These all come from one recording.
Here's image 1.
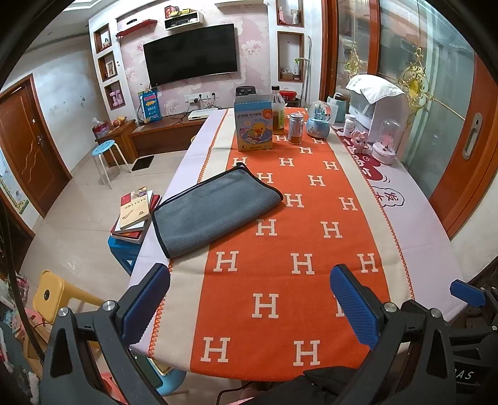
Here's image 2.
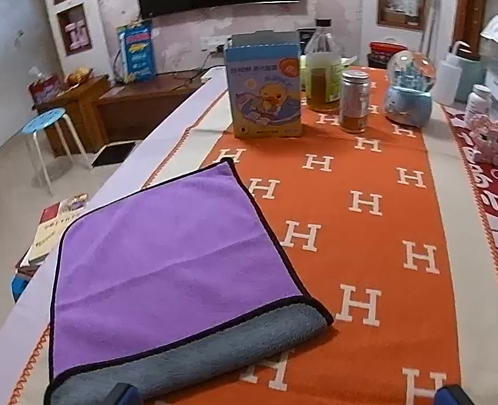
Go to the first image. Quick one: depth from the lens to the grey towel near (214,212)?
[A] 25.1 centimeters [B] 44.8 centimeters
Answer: [B] 44.8 centimeters
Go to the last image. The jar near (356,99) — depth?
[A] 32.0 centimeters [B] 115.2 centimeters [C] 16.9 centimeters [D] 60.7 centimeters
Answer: [D] 60.7 centimeters
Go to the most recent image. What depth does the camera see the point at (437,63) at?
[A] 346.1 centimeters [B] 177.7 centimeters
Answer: [B] 177.7 centimeters
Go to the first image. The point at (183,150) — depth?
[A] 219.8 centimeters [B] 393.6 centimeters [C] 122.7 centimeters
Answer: [A] 219.8 centimeters
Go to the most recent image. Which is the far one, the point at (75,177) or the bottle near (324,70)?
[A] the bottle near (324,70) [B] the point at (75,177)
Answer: [B] the point at (75,177)
